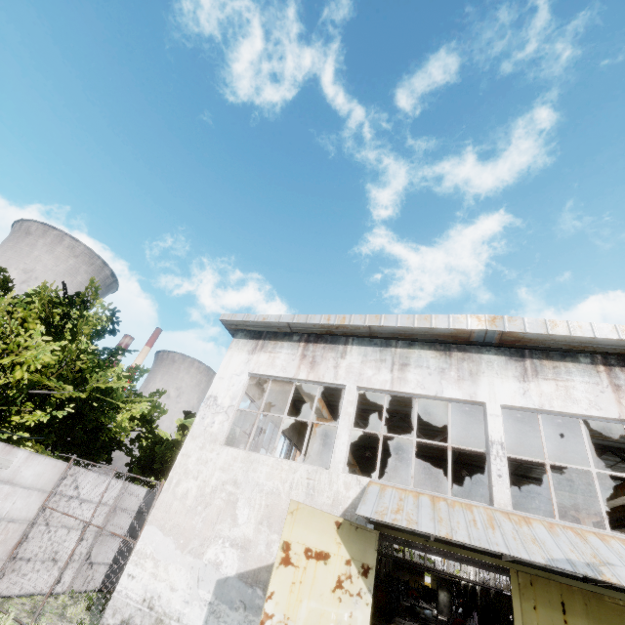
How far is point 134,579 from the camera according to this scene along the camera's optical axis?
27.3 ft

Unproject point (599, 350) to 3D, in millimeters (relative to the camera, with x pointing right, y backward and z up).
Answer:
(8298, -9047, -1088)

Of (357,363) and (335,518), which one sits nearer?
(335,518)

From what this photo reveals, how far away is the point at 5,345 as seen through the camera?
10070 mm

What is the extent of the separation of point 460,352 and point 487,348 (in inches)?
32.5

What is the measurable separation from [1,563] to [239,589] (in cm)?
804

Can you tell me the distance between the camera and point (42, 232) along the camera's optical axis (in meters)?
68.0

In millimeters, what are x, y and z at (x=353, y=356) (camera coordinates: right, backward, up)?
(1416, -10922, -1553)

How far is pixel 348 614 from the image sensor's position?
6453 mm

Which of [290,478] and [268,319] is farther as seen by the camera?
[268,319]

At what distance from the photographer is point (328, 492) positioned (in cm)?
848

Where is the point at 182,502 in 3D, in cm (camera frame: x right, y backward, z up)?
(-387, -927, -563)

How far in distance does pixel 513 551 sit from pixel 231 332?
1112 centimetres

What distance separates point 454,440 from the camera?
1777 centimetres

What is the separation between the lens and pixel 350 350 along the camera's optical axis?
11125 mm

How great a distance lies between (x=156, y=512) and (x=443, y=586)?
21.9 metres

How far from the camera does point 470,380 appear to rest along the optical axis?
9.43m

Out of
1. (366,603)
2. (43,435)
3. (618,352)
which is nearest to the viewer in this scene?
(366,603)

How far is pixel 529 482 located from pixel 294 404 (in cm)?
1601

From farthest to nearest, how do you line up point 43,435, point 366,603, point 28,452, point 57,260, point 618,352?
point 57,260
point 43,435
point 28,452
point 618,352
point 366,603

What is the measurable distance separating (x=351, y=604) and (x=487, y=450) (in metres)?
4.89

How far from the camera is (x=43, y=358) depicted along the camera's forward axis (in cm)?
1095

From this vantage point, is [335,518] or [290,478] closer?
[335,518]
